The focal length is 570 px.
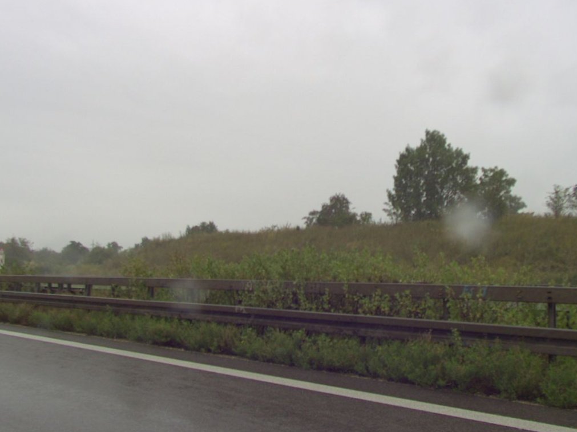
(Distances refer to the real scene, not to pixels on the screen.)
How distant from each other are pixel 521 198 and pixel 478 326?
58.0 meters

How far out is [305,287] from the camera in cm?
876

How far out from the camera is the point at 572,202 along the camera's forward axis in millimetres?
37091

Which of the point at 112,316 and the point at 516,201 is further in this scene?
the point at 516,201

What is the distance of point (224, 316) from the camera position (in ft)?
32.2

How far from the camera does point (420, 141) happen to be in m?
59.8

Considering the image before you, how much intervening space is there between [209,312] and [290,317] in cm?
202

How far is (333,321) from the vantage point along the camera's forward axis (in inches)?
319

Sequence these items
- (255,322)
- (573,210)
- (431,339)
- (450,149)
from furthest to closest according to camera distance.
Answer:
(450,149), (573,210), (255,322), (431,339)

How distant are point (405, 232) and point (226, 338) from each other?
3458 centimetres

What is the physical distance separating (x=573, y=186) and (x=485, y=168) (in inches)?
990

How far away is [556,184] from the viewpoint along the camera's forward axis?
38.5 meters

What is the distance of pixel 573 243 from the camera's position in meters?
32.3

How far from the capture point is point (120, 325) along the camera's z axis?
37.3 ft

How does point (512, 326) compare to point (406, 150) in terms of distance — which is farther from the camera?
point (406, 150)

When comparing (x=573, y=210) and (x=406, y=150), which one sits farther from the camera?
(x=406, y=150)

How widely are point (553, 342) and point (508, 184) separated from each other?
192 feet

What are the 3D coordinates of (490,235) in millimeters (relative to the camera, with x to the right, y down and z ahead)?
(13234, 1217, 37193)

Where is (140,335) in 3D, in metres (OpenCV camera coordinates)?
(-2.75, 2.18, 10.53)

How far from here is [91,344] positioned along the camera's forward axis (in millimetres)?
11751

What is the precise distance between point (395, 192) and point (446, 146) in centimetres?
708

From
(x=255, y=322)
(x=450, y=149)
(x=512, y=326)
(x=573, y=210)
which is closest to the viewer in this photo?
(x=512, y=326)

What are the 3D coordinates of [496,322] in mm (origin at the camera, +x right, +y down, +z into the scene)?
(2767, 1387, 7479)
